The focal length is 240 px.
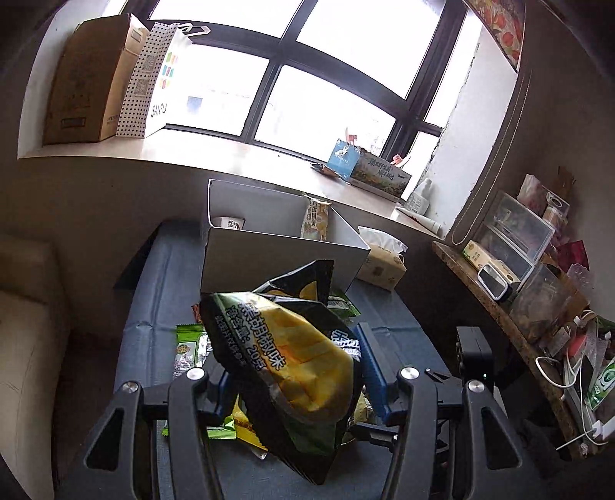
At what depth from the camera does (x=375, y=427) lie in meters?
0.18

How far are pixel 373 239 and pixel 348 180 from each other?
43.8 cm

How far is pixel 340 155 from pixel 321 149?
158 millimetres

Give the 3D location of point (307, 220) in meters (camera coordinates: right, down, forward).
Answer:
(0.010, -0.101, 0.509)

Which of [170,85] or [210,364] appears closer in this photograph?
[210,364]

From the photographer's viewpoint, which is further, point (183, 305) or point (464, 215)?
point (464, 215)

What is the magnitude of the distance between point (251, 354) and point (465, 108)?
1188mm

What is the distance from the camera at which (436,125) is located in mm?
865

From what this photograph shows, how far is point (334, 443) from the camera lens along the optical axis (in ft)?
0.25

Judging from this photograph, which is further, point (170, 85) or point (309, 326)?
point (170, 85)

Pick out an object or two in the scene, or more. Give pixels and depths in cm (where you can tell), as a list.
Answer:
- black-and-yellow chip bag (292, 358): 7.6 cm
- small carton (231, 223)

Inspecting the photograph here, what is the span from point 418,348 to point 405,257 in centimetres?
42.7

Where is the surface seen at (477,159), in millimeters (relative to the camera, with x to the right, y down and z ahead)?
(676, -414, 659)

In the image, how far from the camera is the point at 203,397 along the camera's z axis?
6.6cm

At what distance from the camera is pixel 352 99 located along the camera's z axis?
3.003ft

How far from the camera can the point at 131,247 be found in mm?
481

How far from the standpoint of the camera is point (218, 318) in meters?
0.07

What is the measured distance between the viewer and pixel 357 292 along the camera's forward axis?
0.52m
